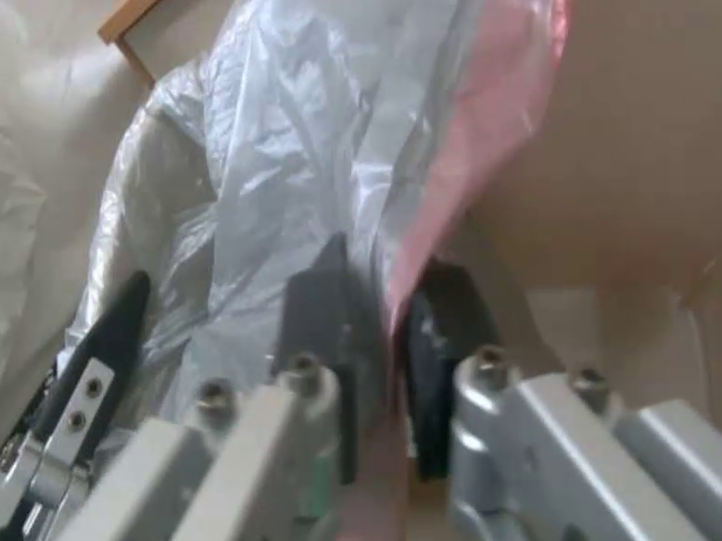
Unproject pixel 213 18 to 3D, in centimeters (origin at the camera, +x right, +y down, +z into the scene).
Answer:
(-12.4, -15.9, 36.3)

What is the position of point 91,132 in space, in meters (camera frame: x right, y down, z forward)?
(-0.277, -0.106, 0.438)

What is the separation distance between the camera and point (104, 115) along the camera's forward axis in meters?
0.449

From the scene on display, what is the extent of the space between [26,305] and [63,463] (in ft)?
1.021

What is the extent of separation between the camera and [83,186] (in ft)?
1.410

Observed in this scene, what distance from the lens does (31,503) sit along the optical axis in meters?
0.133

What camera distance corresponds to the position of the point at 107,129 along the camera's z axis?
0.453m

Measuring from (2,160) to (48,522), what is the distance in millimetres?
279

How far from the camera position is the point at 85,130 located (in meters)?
0.432

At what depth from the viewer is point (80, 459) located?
0.137 metres

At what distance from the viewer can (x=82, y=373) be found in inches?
5.61

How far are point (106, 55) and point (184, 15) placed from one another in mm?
154

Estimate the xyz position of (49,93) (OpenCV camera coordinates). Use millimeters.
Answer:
(-303, -129, 410)

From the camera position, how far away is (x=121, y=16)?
372 mm

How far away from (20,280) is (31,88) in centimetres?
14.9

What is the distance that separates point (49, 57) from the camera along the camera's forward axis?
0.416 meters

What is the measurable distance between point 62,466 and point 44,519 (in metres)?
0.014
